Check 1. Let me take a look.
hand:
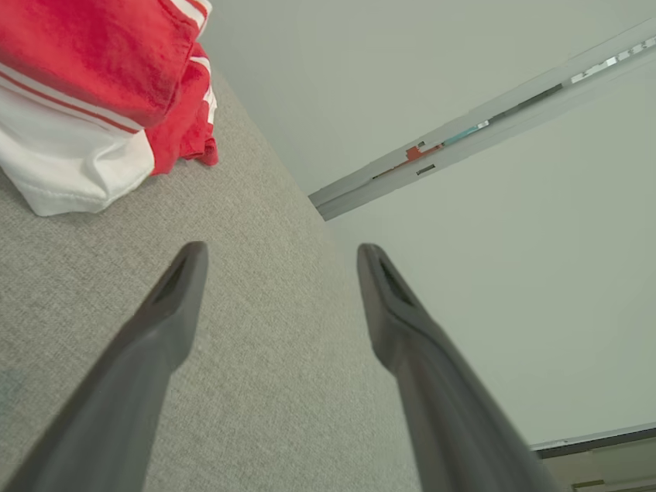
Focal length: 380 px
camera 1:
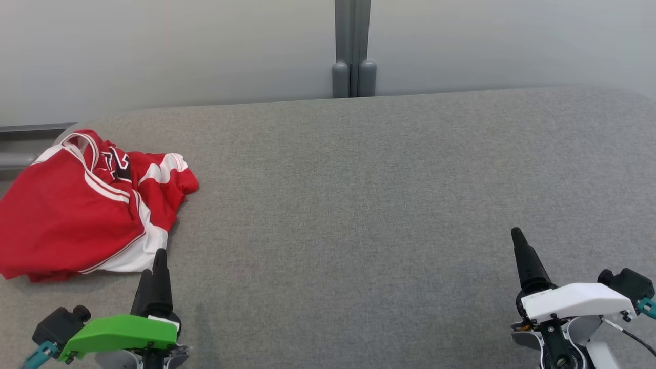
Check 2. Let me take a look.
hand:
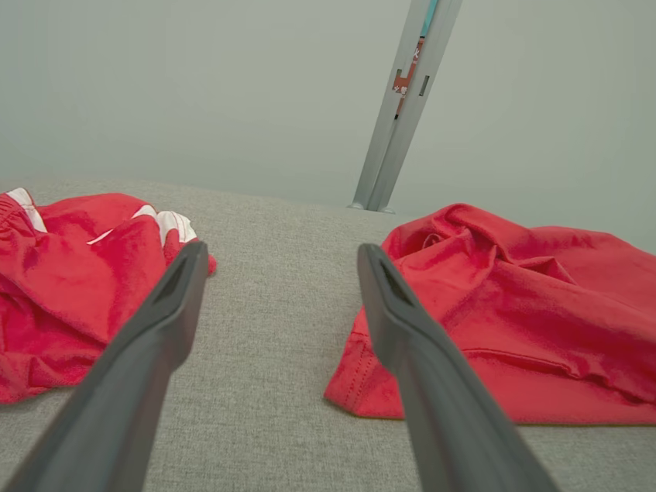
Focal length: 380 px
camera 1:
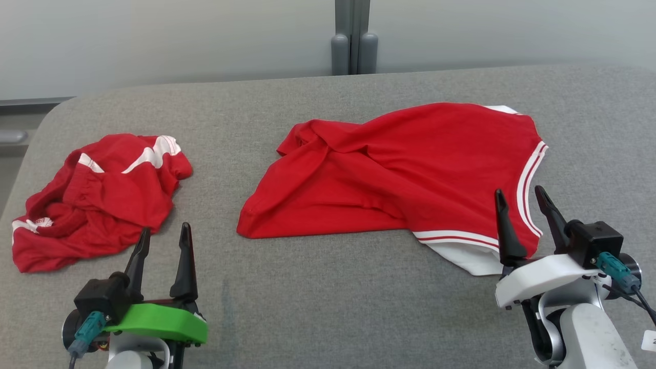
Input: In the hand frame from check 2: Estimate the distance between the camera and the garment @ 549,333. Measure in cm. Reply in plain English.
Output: As far as I can tell, the garment @ 549,333 is 29.3 centimetres from the camera.
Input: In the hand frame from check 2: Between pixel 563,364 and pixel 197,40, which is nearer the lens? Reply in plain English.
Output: Checking pixel 197,40 against pixel 563,364, the one with less depth is pixel 563,364.
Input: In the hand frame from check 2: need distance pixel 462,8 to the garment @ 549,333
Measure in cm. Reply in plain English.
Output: Pixel 462,8 and the garment @ 549,333 sit about 56.0 centimetres from each other.
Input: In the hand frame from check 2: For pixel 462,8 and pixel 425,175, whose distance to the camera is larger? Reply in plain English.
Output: Between pixel 462,8 and pixel 425,175, the more distant from the lens is pixel 425,175.
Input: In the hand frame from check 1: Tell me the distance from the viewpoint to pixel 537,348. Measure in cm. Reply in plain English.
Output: The depth of pixel 537,348 is 100.5 centimetres.
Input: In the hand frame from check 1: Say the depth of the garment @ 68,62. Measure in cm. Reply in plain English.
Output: From the lens, the garment @ 68,62 is about 12.2 centimetres away.
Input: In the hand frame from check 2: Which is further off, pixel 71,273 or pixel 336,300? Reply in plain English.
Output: Ranking pixel 71,273 and pixel 336,300 by depth, the farther comes out as pixel 336,300.
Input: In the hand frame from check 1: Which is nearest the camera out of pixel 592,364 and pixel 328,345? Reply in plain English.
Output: Looking at pixel 592,364 and pixel 328,345, what sits nearer the lens is pixel 328,345.
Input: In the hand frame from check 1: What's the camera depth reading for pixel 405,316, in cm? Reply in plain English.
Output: The camera sees pixel 405,316 at a depth of 8.3 centimetres.
